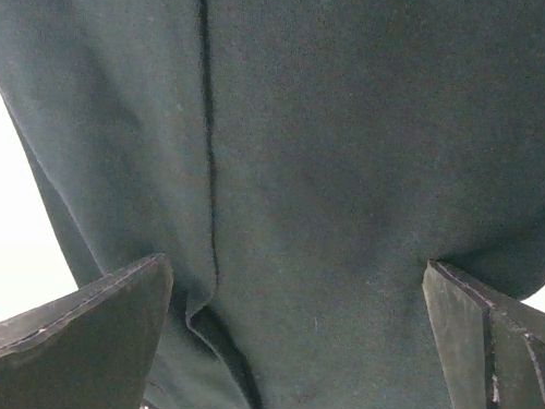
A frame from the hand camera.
Check: the black cloth at (x=354, y=116) lies to the left of the end effector? True or false?
Answer:
False
Measured only along the gripper's pointing direction, how far away from the fingertips is the black cloth at (x=354, y=116) (metres)?
Answer:
0.020 m
